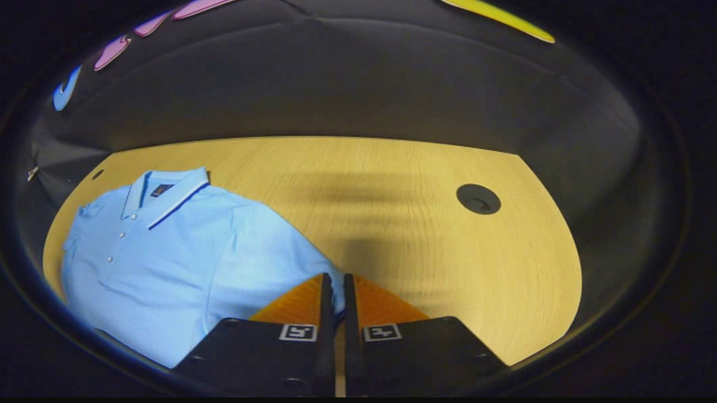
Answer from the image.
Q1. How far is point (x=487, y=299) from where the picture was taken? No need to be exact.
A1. 15 centimetres

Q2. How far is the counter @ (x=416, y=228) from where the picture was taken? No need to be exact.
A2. 21 centimetres

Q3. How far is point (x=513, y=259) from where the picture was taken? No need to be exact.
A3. 18 centimetres

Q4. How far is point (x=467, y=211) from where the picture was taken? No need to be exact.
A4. 23 centimetres

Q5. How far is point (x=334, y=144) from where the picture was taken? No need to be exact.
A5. 32 centimetres

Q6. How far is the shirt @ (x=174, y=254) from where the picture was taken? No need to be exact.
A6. 15 centimetres

